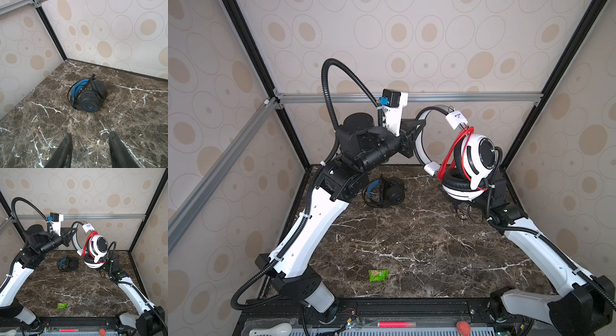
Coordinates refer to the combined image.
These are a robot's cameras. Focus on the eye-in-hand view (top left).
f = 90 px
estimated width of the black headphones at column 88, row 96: 16.4 cm
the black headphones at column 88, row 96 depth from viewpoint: 37.4 cm
